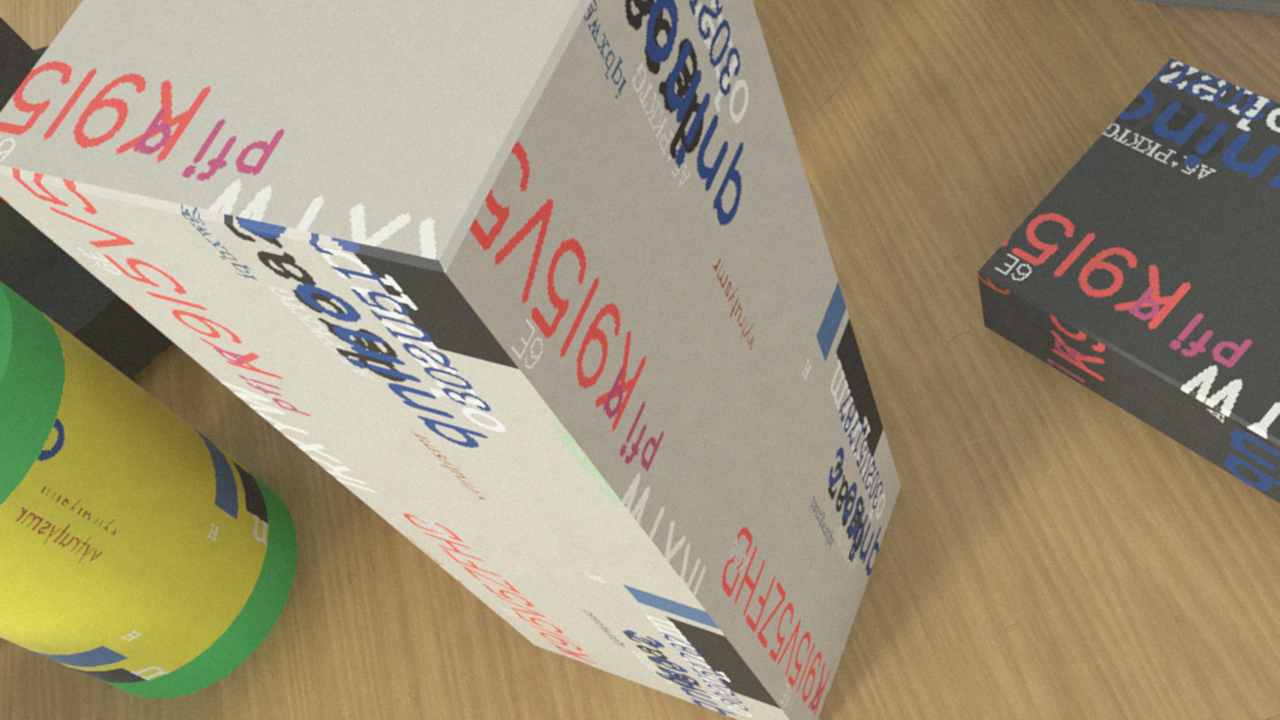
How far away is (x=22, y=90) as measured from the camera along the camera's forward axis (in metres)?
0.157

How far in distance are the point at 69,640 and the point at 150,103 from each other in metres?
0.192

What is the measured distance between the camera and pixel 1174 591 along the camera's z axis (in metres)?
0.274

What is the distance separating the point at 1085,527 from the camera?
28.6 cm

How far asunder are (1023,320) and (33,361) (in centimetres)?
21.9

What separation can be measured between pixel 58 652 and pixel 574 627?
131mm

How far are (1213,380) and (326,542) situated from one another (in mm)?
225

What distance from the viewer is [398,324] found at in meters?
0.141

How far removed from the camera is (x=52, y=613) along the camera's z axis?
28.4cm

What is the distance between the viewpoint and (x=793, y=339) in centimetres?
21.4

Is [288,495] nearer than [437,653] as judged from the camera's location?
No

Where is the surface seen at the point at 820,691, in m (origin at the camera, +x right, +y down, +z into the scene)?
(0.040, 0.073, 0.278)

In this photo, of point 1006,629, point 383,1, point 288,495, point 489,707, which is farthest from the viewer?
point 288,495

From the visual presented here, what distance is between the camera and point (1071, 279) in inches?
11.34

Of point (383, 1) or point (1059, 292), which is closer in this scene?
point (383, 1)

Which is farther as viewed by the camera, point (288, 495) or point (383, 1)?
point (288, 495)

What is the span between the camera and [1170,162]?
29.5 centimetres

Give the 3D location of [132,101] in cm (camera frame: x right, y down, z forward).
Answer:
(-6.0, -3.0, 14.9)

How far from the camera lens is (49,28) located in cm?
50.8

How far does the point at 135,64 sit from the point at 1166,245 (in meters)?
0.223

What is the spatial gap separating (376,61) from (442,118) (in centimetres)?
1.4

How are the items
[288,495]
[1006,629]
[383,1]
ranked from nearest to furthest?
1. [383,1]
2. [1006,629]
3. [288,495]

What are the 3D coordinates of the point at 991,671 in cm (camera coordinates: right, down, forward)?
(7.7, 6.8, 27.7)
